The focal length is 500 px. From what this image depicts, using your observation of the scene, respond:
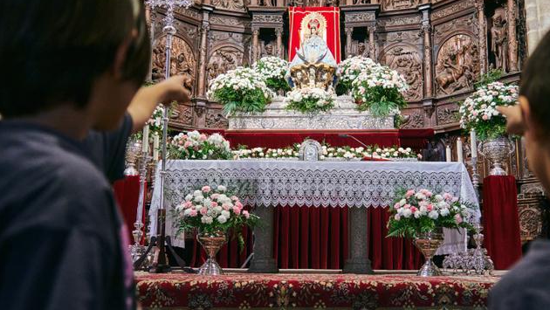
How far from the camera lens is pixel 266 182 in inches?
193

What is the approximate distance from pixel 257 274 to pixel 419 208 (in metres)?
1.54

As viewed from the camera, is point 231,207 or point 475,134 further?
point 475,134

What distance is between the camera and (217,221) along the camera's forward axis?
433 cm

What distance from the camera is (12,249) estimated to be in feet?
1.96

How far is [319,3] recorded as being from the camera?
1066cm

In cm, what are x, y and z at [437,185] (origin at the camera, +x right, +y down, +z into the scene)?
(162, 30, 486)

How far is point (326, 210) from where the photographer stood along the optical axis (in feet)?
19.8

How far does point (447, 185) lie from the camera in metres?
4.85

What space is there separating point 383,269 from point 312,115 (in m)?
2.33

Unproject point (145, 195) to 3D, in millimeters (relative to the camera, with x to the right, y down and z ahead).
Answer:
(-1642, 513, 6514)

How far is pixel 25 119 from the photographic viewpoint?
2.43ft

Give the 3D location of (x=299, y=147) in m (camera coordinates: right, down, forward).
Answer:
(0.29, -0.09, 5.70)

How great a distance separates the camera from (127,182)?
5.32m

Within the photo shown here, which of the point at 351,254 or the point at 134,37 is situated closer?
the point at 134,37

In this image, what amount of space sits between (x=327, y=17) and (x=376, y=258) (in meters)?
5.91

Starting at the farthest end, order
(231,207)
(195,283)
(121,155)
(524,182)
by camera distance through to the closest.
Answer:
(524,182)
(231,207)
(195,283)
(121,155)

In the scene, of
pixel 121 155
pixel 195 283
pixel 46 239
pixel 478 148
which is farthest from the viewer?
pixel 478 148

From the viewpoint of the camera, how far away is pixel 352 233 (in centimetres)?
518

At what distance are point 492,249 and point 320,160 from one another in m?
2.31

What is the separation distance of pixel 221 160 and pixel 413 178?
1.94 meters

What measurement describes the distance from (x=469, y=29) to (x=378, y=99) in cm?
360
